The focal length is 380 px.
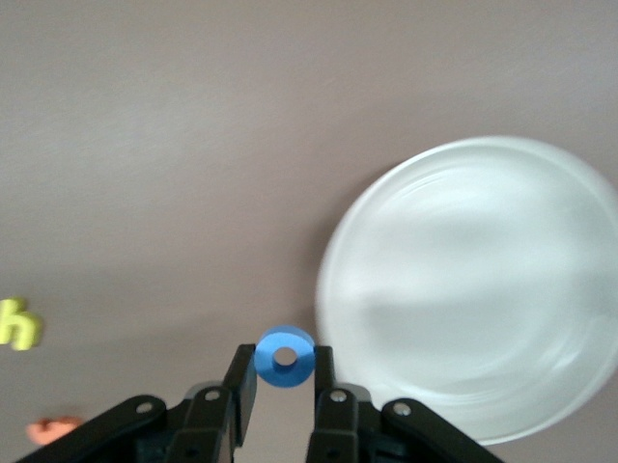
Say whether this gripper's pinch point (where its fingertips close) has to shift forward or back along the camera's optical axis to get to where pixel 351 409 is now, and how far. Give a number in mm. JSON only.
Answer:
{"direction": "back", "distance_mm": 52}

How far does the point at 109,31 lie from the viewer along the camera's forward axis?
0.232 m

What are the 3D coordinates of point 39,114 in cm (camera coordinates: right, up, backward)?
(-17.6, 7.7, -23.9)

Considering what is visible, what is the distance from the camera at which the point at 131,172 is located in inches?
9.61

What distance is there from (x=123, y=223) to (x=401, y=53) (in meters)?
0.212

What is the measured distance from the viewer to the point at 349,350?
24.2cm

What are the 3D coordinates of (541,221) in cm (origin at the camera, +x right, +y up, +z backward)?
(15.0, 0.8, -24.2)

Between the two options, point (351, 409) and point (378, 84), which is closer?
point (351, 409)

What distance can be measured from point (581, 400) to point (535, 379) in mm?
28

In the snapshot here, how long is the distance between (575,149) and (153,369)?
32.4 centimetres

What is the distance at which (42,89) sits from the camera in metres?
0.237

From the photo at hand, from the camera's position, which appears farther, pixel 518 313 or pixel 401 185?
pixel 518 313

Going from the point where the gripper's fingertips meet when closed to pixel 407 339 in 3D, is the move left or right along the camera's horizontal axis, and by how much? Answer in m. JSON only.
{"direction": "right", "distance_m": 0.077}

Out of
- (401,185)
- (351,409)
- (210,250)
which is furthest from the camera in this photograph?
(210,250)

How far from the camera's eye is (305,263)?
25.3 cm

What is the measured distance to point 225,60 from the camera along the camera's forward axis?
235 mm

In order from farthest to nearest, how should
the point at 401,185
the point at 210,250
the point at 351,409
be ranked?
the point at 210,250 → the point at 401,185 → the point at 351,409

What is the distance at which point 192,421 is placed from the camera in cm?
10.6

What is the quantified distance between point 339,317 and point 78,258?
180 millimetres

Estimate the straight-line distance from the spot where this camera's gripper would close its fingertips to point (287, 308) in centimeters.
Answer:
9.4

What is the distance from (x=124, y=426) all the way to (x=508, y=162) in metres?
0.236

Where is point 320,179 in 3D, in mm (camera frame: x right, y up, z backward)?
(6, 35, -245)

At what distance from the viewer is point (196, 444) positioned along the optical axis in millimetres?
90

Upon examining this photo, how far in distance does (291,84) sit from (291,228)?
0.302ft

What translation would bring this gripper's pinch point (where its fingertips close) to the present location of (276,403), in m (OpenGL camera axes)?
(-0.014, -0.063, -0.103)

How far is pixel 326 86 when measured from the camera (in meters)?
0.237
